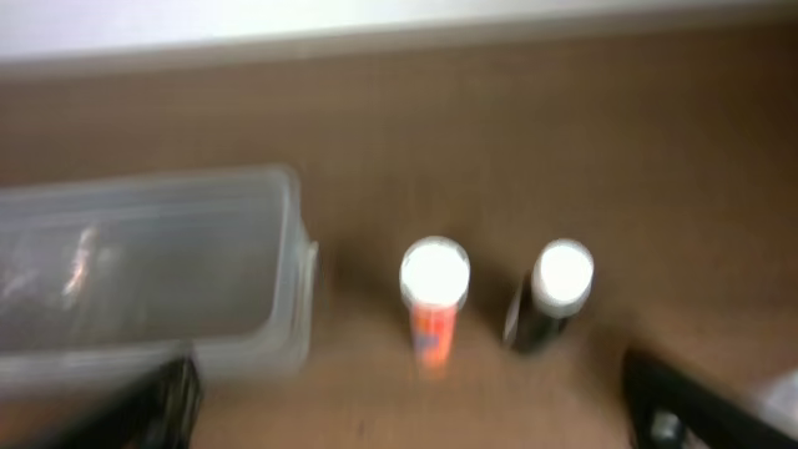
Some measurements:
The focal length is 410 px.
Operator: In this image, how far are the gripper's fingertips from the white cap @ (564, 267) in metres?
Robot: 0.162 m
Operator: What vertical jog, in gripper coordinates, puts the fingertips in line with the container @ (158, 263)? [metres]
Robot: 0.118 m down
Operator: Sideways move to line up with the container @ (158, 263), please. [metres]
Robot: 0.221 m to the left
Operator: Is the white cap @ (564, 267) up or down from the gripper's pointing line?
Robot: down
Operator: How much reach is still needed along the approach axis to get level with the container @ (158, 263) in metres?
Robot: 0.250 m
